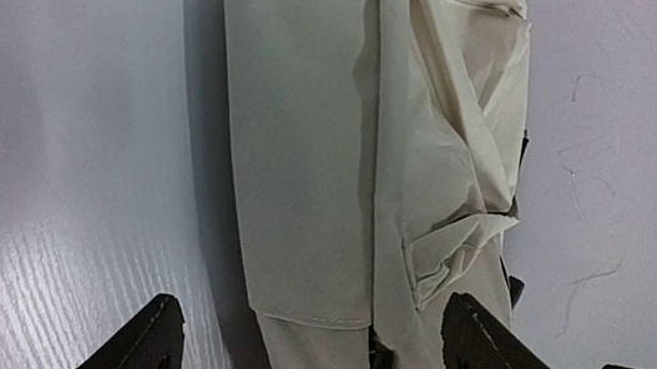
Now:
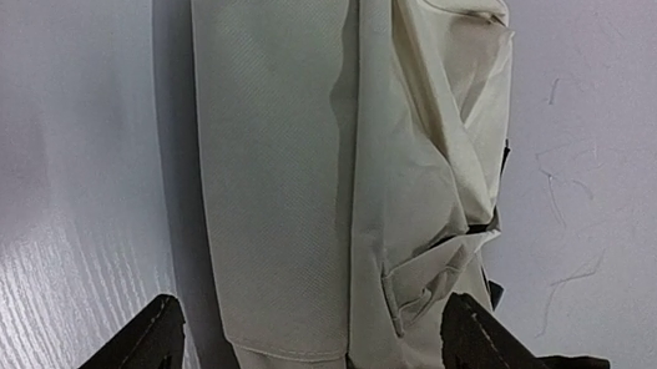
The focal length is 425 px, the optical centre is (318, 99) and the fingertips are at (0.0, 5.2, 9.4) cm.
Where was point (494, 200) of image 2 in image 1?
[513, 189]
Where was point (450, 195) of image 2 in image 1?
[468, 175]
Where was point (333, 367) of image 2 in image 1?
[354, 336]
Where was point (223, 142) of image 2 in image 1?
[252, 113]
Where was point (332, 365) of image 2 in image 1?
[353, 335]
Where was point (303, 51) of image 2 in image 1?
[327, 29]
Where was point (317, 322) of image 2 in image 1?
[339, 289]
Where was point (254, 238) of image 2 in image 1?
[280, 205]
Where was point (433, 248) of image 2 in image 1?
[451, 224]
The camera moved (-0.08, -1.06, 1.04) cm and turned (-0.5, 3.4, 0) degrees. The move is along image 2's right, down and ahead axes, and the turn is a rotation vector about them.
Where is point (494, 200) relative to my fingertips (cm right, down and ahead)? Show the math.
In image 1: (513, 189)
Lens distortion: large, but it mostly cancels out here
Without the rotation = (513, 189) rotated by (0.5, -3.4, 0) degrees = (483, 183)
Parallax in y = 183 - 200 = -17 px
Pixels from centre = 183 - 99 = 84 px
Depth = (focal length · move down - pixels from centre · move ahead) / parallax = (425 · (-1.06) - 84 · 1.04) / (-17) = (-450.5 - 87.36) / (-17) = -537.86 / (-17) = 31.6 cm
Right of the camera ≈ 14.2 cm
Down from the camera ≈ 8.1 cm
Offset = (right, down, depth) - fingertips = (14.2, 8.1, 31.6) - (0.0, 5.2, 9.4) = (14.2, 2.9, 22.2) cm
Between the fingers? no
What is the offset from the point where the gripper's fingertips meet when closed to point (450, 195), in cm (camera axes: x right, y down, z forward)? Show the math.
In image 1: (468, 175)
Lens distortion: small
Without the rotation = (468, 175) rotated by (0.5, -3.4, 0) degrees = (440, 170)
Parallax in y = 170 - 195 = -25 px
Pixels from centre = 170 - 99 = 71 px
Depth = (focal length · move down - pixels from centre · move ahead) / parallax = (425 · (-1.06) - 71 · 1.04) / (-25) = (-450.5 - 73.84) / (-25) = -524.34 / (-25) = 21.0 cm
Right of the camera ≈ 6.9 cm
Down from the camera ≈ 5.0 cm
Offset = (right, down, depth) - fingertips = (6.9, 5.0, 21.0) - (0.0, 5.2, 9.4) = (6.9, -0.2, 11.6) cm
Between the fingers? no
